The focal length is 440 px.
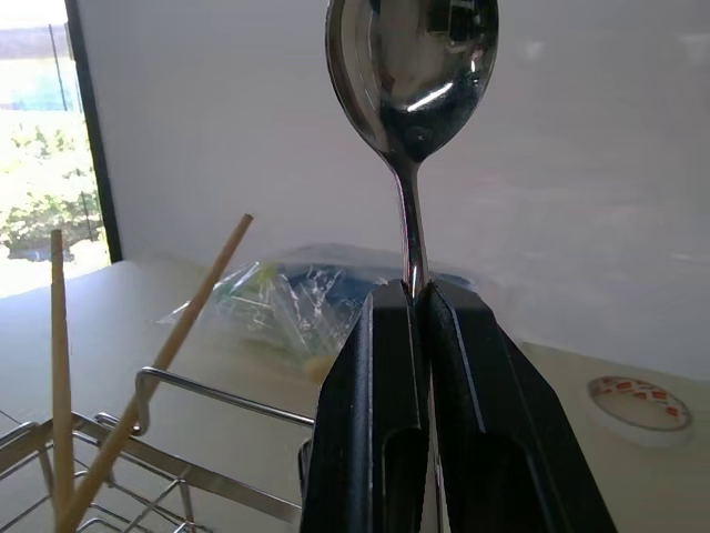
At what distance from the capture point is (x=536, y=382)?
0.217 ft

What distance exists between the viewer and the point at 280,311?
0.478 meters

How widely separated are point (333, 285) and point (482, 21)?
39.3 centimetres

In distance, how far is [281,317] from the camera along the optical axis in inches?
18.70

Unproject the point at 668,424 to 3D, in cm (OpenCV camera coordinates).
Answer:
(30.9, 15.3, 41.8)

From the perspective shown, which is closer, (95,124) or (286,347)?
(286,347)

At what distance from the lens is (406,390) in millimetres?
62

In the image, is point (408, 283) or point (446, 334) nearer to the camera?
point (446, 334)

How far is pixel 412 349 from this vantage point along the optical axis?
0.226ft

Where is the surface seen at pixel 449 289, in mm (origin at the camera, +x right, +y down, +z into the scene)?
(19, 4, 83)

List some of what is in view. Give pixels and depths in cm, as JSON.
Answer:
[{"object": "white round lid", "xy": [639, 409], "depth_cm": 43.7}]

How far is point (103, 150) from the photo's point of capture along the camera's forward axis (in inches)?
39.50

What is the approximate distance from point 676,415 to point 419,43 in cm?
48.7

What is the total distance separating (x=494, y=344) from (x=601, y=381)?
1.615ft

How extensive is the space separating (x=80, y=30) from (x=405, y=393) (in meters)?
1.162

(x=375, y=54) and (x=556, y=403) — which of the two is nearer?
(x=556, y=403)

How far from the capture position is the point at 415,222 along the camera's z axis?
4.31 inches

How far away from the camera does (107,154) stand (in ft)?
3.300
